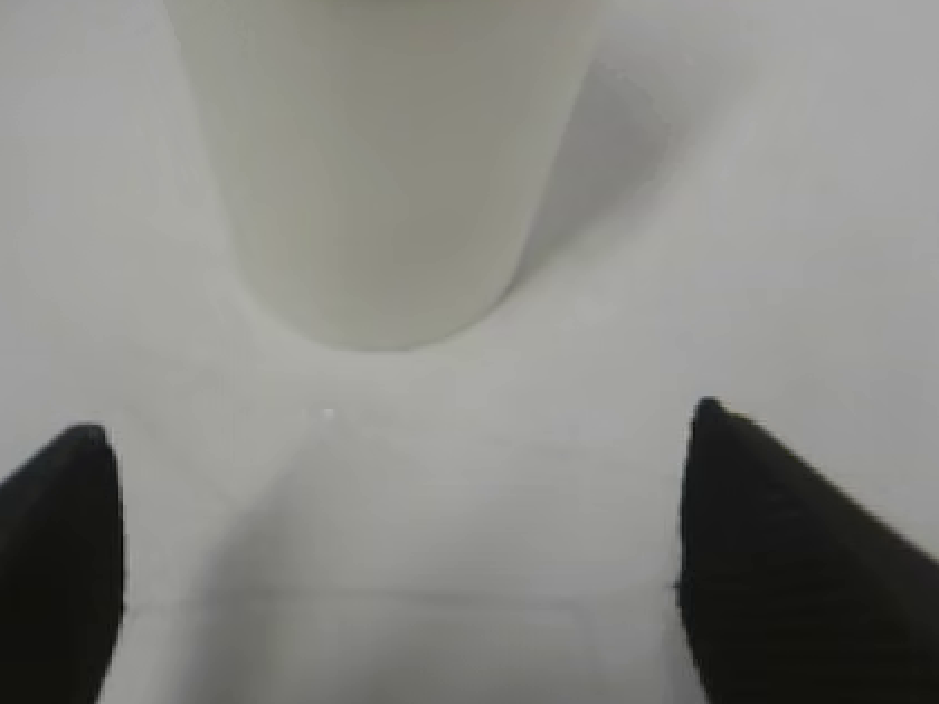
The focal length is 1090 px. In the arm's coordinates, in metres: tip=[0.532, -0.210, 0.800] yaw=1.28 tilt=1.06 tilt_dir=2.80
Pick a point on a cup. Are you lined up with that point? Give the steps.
Cup: at (392, 135)
Where the gripper would land if lowered vertically: (372, 624)
Gap right in the image ≈ -0.002 m
Gap up in the image ≈ 0.048 m
Image right, in the arm's axes = (cos(yaw), sin(yaw)) = (cos(1.28), sin(1.28)) = (0.287, 0.958)
Image up, in the arm's axes = (-sin(yaw), cos(yaw)) = (-0.958, 0.287)
Move = gap right · image right + gap up · image up = -0.002 · (0.287, 0.958) + 0.048 · (-0.958, 0.287) = (-0.047, 0.012) m
New position = tip + move = (0.532, -0.210) + (-0.047, 0.012) = (0.485, -0.198) m
Length of the move = √((-0.047)² + 0.012²) = 0.049 m
Lined up (within 0.02 m)? 0.049 ≥ 0.02, so no
